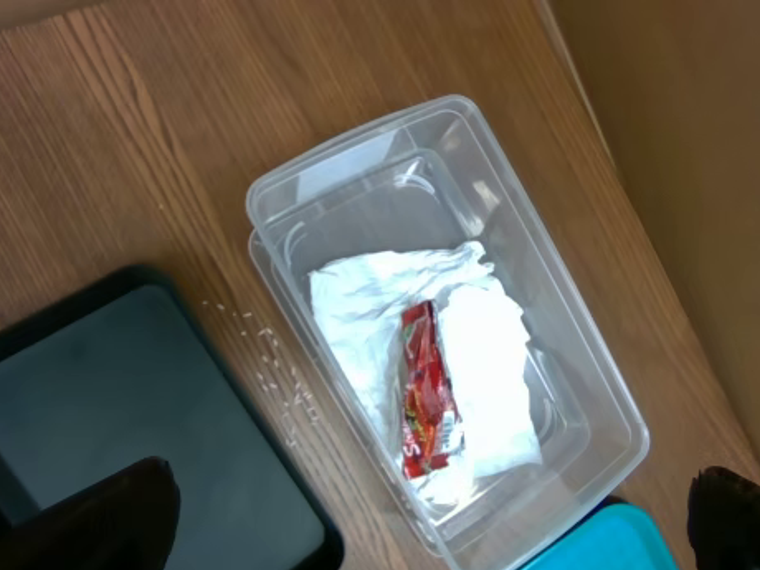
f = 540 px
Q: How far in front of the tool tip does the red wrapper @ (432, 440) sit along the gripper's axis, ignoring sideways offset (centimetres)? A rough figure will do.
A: 25
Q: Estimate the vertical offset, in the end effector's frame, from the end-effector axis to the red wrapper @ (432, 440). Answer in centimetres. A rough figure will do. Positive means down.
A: 20
